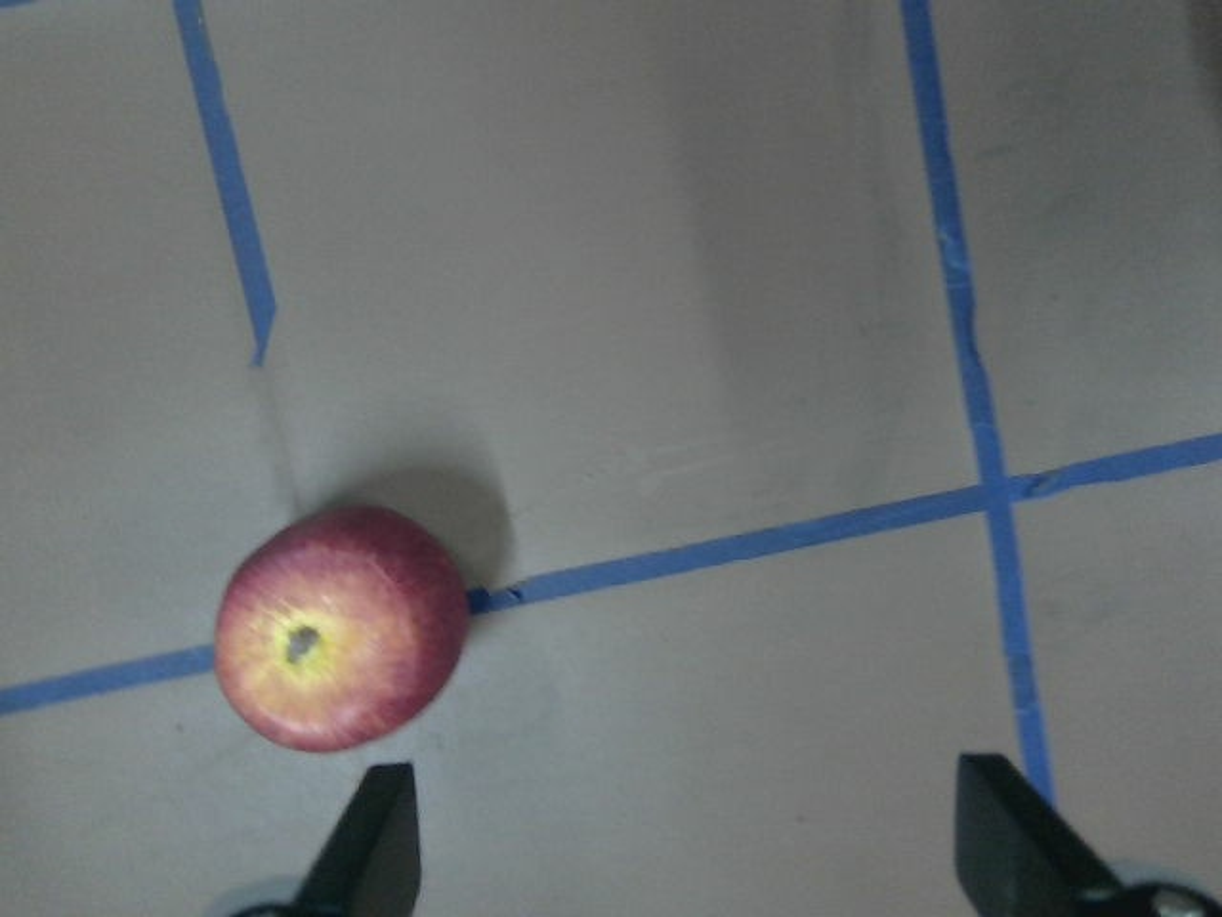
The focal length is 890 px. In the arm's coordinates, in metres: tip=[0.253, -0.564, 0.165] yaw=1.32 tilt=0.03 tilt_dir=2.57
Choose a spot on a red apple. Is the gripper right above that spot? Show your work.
Red apple: at (340, 621)
Spot straight below the gripper: (644, 581)
Gap right in the picture: about -0.093 m
Gap up in the picture: about 0.002 m
Picture right, in the arm's axes = (cos(yaw), sin(yaw)) = (cos(1.32), sin(1.32)) = (0.248, 0.969)
Picture up, in the arm's axes = (-sin(yaw), cos(yaw)) = (-0.969, 0.248)
Move = gap right * picture right + gap up * picture up = -0.093 * (0.248, 0.969) + 0.002 * (-0.969, 0.248) = (-0.025, -0.090) m
Goal = tip + move = (0.253, -0.564) + (-0.025, -0.090) = (0.228, -0.654) m
Length of the move = sqrt((-0.025)^2 + (-0.090)^2) = 0.093 m
Lined up (within 0.02 m)? 0.093 >= 0.02, so no
